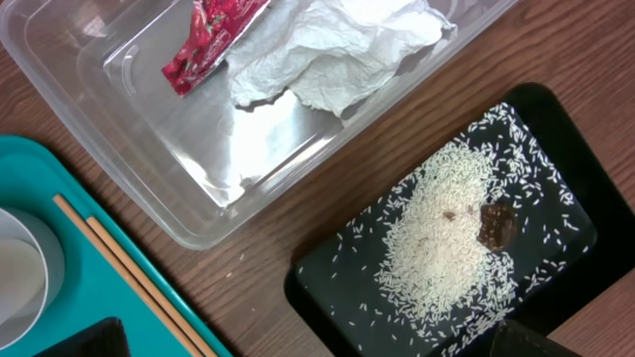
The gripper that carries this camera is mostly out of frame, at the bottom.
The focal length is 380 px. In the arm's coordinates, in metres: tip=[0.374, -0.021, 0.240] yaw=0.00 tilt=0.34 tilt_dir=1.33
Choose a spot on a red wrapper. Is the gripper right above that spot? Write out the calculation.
Red wrapper: pixel (225, 11)
Going straight down, the gripper lands at: (286, 213)
Offset right in the picture ~ -0.046 m
Offset up in the picture ~ 0.156 m
Picture right, in the arm's axes = (cos(yaw), sin(yaw)) = (cos(0.00), sin(0.00)) = (1.000, 0.000)
Picture up, in the arm's axes = (-sin(yaw), cos(yaw)) = (0.000, 1.000)
Move = offset right * picture right + offset up * picture up = -0.046 * (1.000, 0.000) + 0.156 * (0.000, 1.000) = (-0.046, 0.156) m
Target = tip + move = (0.374, -0.021) + (-0.046, 0.156) = (0.328, 0.135) m
Length of the move = sqrt((-0.046)**2 + 0.156**2) = 0.163 m
Lined up (within 0.02 m)? 0.163 >= 0.02, so no
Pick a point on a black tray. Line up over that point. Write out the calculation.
Black tray: pixel (614, 255)
Going straight down, the gripper lands at: (286, 213)
Offset right in the picture ~ 0.299 m
Offset up in the picture ~ -0.039 m
Picture right, in the arm's axes = (cos(yaw), sin(yaw)) = (cos(0.00), sin(0.00)) = (1.000, 0.000)
Picture up, in the arm's axes = (-sin(yaw), cos(yaw)) = (0.000, 1.000)
Move = offset right * picture right + offset up * picture up = 0.299 * (1.000, 0.000) + (-0.039) * (0.000, 1.000) = (0.299, -0.039) m
Target = tip + move = (0.374, -0.021) + (0.299, -0.039) = (0.673, -0.060) m
Length of the move = sqrt(0.299**2 + (-0.039)**2) = 0.302 m
Already lined up (within 0.02 m)? 0.302 >= 0.02, so no
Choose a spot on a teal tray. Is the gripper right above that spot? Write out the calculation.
Teal tray: pixel (7, 173)
Going straight down, the gripper lands at: (286, 213)
Offset right in the picture ~ -0.236 m
Offset up in the picture ~ 0.035 m
Picture right, in the arm's axes = (cos(yaw), sin(yaw)) = (cos(0.00), sin(0.00)) = (1.000, 0.000)
Picture up, in the arm's axes = (-sin(yaw), cos(yaw)) = (0.000, 1.000)
Move = offset right * picture right + offset up * picture up = -0.236 * (1.000, 0.000) + 0.035 * (0.000, 1.000) = (-0.236, 0.035) m
Target = tip + move = (0.374, -0.021) + (-0.236, 0.035) = (0.138, 0.014) m
Length of the move = sqrt((-0.236)**2 + 0.035**2) = 0.239 m
Lined up (within 0.02 m)? 0.239 >= 0.02, so no
